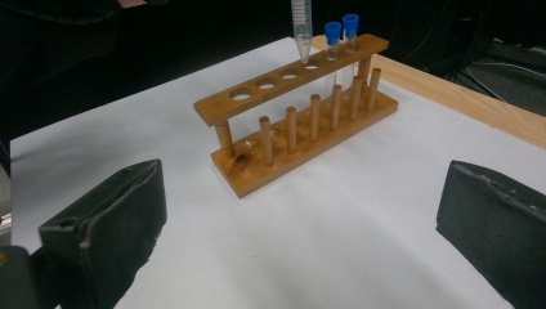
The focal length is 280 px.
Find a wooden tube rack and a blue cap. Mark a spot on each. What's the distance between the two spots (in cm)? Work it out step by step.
Wooden tube rack: at (253, 160), depth ≈ 30.7 cm
Blue cap: at (352, 17), depth ≈ 30.2 cm
Difference in the image plane ≈ 18.9 cm
Depth difference = 30.7 − 30.2 = 0.5 cm
Straight-line distance = √(difference in the image plane² + depth difference²) = √(18.9² + 0.5²) = 18.9 cm
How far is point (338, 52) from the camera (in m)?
0.310
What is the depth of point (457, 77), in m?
1.546
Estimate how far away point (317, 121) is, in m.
0.301
